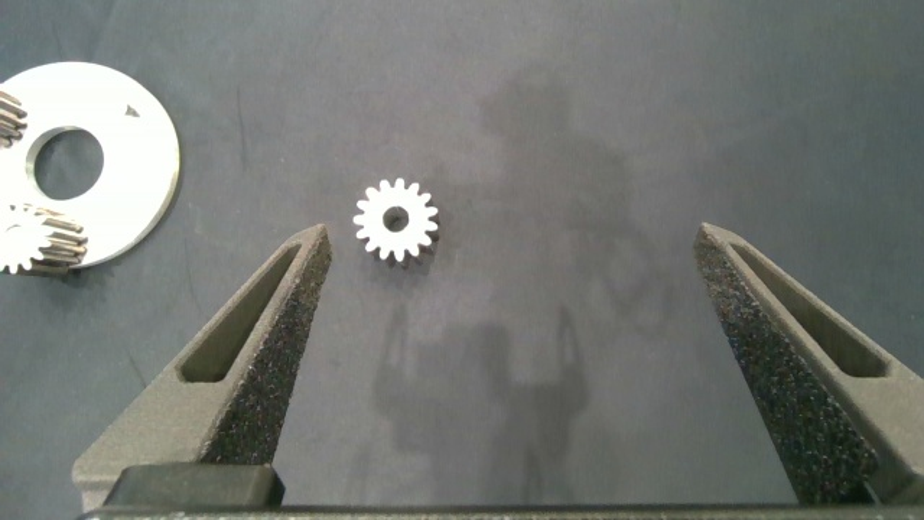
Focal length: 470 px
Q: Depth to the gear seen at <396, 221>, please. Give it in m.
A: 0.298 m
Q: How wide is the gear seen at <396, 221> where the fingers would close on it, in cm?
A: 4.8 cm
